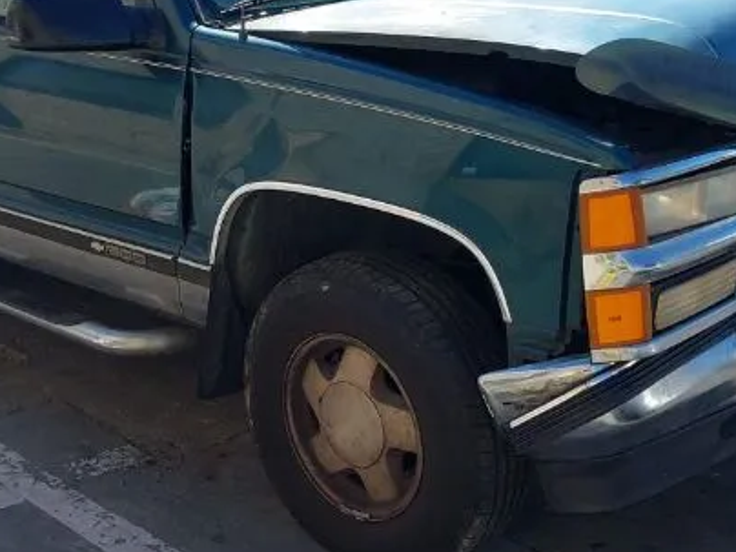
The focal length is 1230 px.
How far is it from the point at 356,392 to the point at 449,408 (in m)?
0.36

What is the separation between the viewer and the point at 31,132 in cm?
401

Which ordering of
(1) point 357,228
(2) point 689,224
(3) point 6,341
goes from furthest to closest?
(3) point 6,341 > (1) point 357,228 > (2) point 689,224

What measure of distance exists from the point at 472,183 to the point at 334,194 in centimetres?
43

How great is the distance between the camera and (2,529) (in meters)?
3.68

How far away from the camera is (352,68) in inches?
121

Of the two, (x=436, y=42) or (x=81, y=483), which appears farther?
(x=81, y=483)

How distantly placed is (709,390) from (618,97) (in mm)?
728

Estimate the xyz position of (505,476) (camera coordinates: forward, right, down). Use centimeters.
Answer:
(308, 33, 48)

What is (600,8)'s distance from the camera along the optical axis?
3.18 metres

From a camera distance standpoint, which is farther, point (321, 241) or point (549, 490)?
point (321, 241)

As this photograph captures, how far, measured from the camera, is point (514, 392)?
2.84m

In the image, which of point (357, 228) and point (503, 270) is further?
point (357, 228)

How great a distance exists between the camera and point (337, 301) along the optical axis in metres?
3.16

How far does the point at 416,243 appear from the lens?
10.7ft

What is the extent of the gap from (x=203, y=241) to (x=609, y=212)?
1.31 m

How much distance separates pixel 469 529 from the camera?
312 centimetres

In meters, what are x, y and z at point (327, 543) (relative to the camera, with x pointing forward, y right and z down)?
(3.48, -0.11, 0.73)

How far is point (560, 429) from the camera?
9.26 ft

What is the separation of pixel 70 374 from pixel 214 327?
57.1 inches

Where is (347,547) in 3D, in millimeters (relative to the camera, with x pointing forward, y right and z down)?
(3419, -58, 730)

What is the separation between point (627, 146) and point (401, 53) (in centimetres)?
65

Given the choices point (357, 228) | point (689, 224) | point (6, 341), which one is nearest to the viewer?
point (689, 224)
